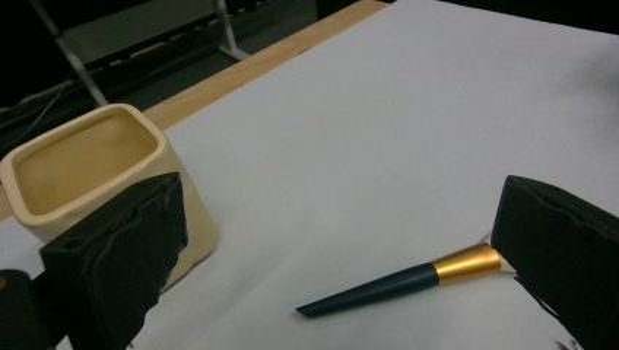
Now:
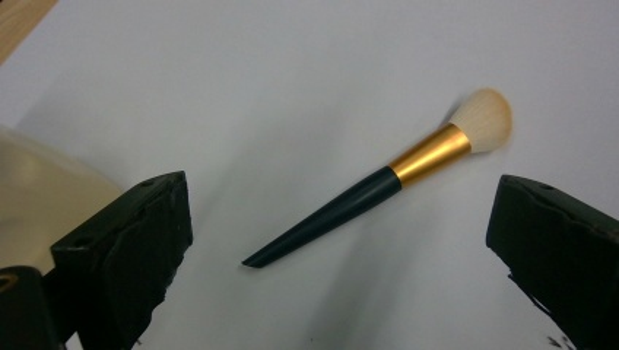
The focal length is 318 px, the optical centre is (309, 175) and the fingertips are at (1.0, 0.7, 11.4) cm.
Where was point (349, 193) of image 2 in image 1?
[395, 275]
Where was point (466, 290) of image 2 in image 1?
out of view
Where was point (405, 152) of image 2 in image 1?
[445, 256]
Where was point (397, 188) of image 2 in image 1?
[435, 283]
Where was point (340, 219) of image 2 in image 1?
[384, 296]
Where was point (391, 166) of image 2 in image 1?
[433, 263]
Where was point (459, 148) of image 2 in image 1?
[490, 262]
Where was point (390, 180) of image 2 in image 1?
[430, 274]
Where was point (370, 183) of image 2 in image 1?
[413, 271]
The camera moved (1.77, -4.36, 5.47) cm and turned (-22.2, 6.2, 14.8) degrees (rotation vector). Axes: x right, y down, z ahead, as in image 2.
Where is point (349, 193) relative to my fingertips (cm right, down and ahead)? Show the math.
Same point in image 1: (395, 275)
Lens distortion: small
Without the rotation = (395, 275) rotated by (22.2, -6.2, -14.8) degrees = (363, 130)
Shift in y = 130 - 193 = -63 px
Pixels from centre = 130 - 175 = -45 px
Depth = (focal length * move down - pixels from centre * move ahead) / shift = (318 * (-4.36) - (-45) * 5.47) / (-63) = (-1386.48 - (-246.15)) / (-63) = -1140.33 / (-63) = 18.1 cm
Right of the camera = (x - centre x) * depth / focal length = (349 - 309) * 18.1 / 318 = 2.3 cm
Down from the camera = (y - centre y) * depth / focal length = (193 - 175) * 18.1 / 318 = 1.0 cm
From the fingertips = (right, down, depth) - fingertips = (2.3, 1.0, 18.1) - (1.0, 0.7, 11.4) = (1.3, 0.3, 6.7) cm
Would the fingertips close on that exact spot? no
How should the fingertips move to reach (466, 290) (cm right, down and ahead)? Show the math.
Same point in image 1: out of view, so can't triangulate
Depth: about 16.9 cm
Right of the camera = (x - centre x) * depth / focal length = (466 - 309) * 16.9 / 318 = 8.3 cm
Down from the camera = (y - centre y) * depth / focal length = (290 - 175) * 16.9 / 318 = 6.1 cm
From the fingertips = (right, down, depth) - fingertips = (8.3, 6.1, 16.9) - (1.0, 0.7, 11.4) = (7.3, 5.4, 5.5) cm
Would the fingertips close on that exact spot? no
